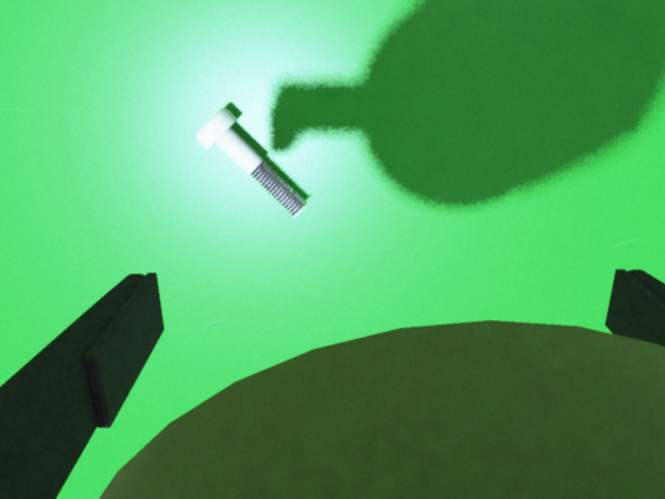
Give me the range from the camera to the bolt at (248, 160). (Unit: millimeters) Approx. 199 millimeters
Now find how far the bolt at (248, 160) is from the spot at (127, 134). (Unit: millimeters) Approx. 47 millimeters
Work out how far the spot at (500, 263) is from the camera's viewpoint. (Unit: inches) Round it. Approx. 9 inches
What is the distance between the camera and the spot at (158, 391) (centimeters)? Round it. Approx. 25 centimeters
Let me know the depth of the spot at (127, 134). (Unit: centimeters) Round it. Approx. 21 centimeters
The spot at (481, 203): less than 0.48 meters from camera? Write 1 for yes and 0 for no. 1
